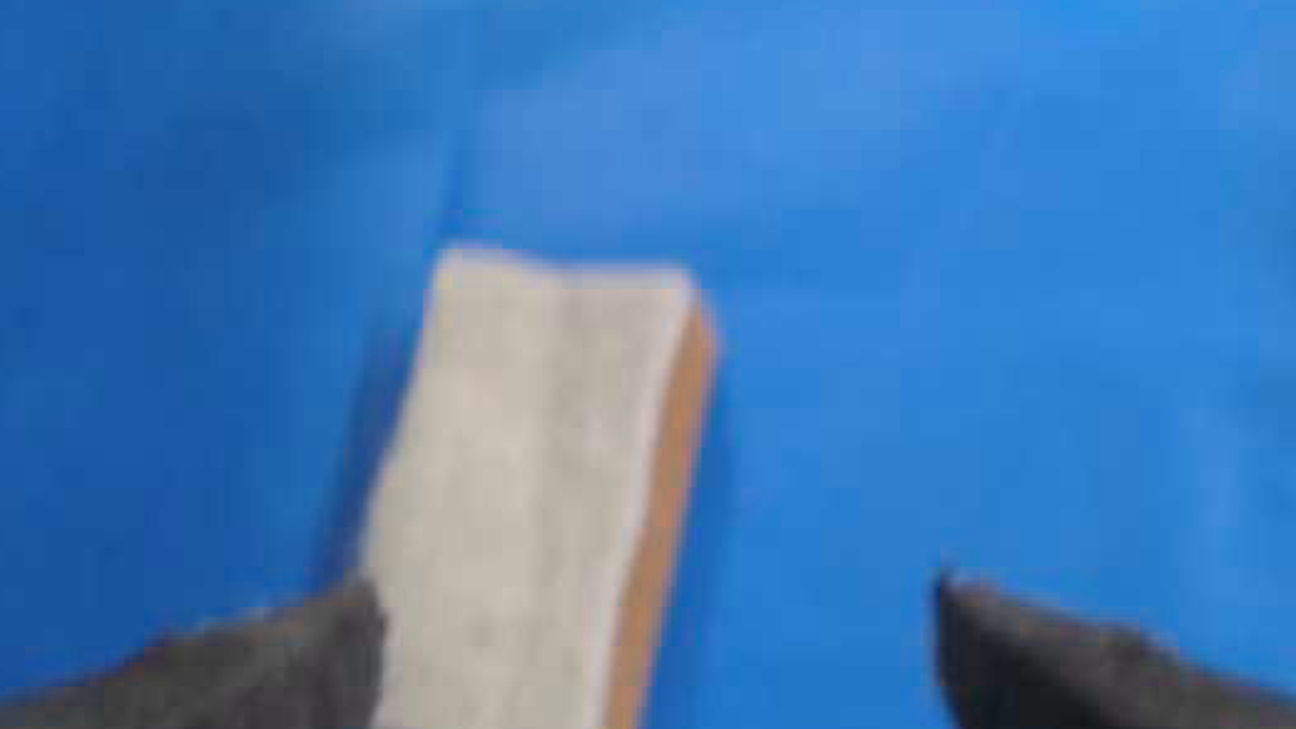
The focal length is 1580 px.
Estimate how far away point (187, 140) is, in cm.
38.7
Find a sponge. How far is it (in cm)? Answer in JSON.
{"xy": [533, 543], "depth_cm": 28.7}
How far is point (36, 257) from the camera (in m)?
0.380
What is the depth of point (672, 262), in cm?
35.0
